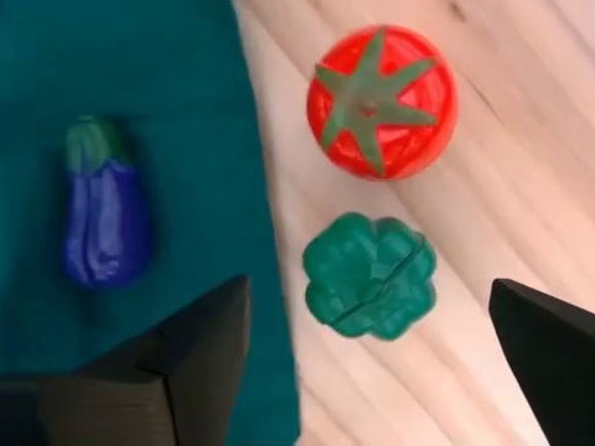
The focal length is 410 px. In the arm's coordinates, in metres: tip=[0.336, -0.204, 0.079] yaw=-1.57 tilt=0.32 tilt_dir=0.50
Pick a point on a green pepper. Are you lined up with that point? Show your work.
Green pepper: at (370, 275)
Where the gripper would land: (374, 275)
Error right in the picture ≈ -0.002 m
Error up in the picture ≈ 0.000 m
Picture right, in the arm's axes = (cos(yaw), sin(yaw)) = (cos(-1.57), sin(-1.57)) = (0.001, -1.000)
Picture up, in the arm's axes = (-sin(yaw), cos(yaw)) = (1.000, 0.001)
Move = error right * picture right + error up * picture up = -0.002 * (0.001, -1.000) + 0.000 * (1.000, 0.001) = (0.000, 0.002) m
Goal = tip + move = (0.336, -0.204) + (0.000, 0.002) = (0.336, -0.202) m
Length of the move = sqrt(0.000^2 + 0.002^2) = 0.002 m
Lined up (within 0.02 m)? 0.002 < 0.02, so yes
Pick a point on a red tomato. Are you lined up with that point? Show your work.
Red tomato: at (379, 102)
Where the gripper would land: (374, 275)
Error right in the picture ≈ 0.001 m
Error up in the picture ≈ 0.058 m
Picture right, in the arm's axes = (cos(yaw), sin(yaw)) = (cos(-1.57), sin(-1.57)) = (0.001, -1.000)
Picture up, in the arm's axes = (-sin(yaw), cos(yaw)) = (1.000, 0.001)
Move = error right * picture right + error up * picture up = 0.001 * (0.001, -1.000) + 0.058 * (1.000, 0.001) = (0.058, -0.001) m
Goal = tip + move = (0.336, -0.204) + (0.058, -0.001) = (0.394, -0.205) m
Length of the move = sqrt(0.058^2 + (-0.001)^2) = 0.058 m
Lined up (within 0.02 m)? 0.058 >= 0.02, so no
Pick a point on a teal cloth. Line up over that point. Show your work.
Teal cloth: at (11, 148)
Where the gripper would land: (374, 275)
Error right in the picture ≈ -0.161 m
Error up in the picture ≈ 0.048 m
Picture right, in the arm's axes = (cos(yaw), sin(yaw)) = (cos(-1.57), sin(-1.57)) = (0.001, -1.000)
Picture up, in the arm's axes = (-sin(yaw), cos(yaw)) = (1.000, 0.001)
Move = error right * picture right + error up * picture up = -0.161 * (0.001, -1.000) + 0.048 * (1.000, 0.001) = (0.048, 0.161) m
Goal = tip + move = (0.336, -0.204) + (0.048, 0.161) = (0.384, -0.043) m
Length of the move = sqrt(0.048^2 + 0.161^2) = 0.168 m
Lined up before the move (within 0.02 m)? 0.168 >= 0.02, so no
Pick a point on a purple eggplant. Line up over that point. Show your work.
Purple eggplant: at (104, 232)
Where the gripper would land: (374, 275)
Error right in the picture ≈ -0.115 m
Error up in the picture ≈ 0.012 m
Picture right, in the arm's axes = (cos(yaw), sin(yaw)) = (cos(-1.57), sin(-1.57)) = (0.001, -1.000)
Picture up, in the arm's axes = (-sin(yaw), cos(yaw)) = (1.000, 0.001)
Move = error right * picture right + error up * picture up = -0.115 * (0.001, -1.000) + 0.012 * (1.000, 0.001) = (0.012, 0.115) m
Goal = tip + move = (0.336, -0.204) + (0.012, 0.115) = (0.348, -0.089) m
Length of the move = sqrt(0.012^2 + 0.115^2) = 0.116 m
Lined up before the move (within 0.02 m)? 0.116 >= 0.02, so no
